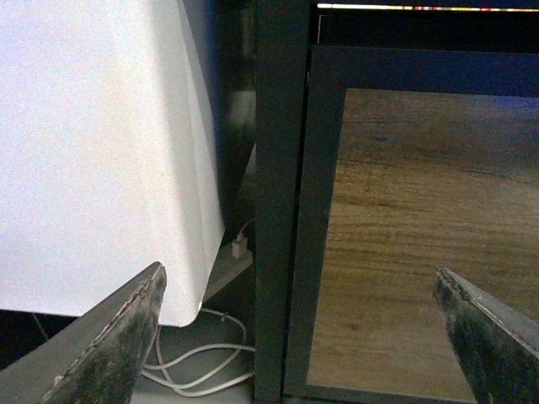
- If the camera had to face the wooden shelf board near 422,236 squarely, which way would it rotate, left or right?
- right
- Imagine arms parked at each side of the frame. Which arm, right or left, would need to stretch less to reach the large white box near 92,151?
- left
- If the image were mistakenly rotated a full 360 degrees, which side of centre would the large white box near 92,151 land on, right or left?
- left
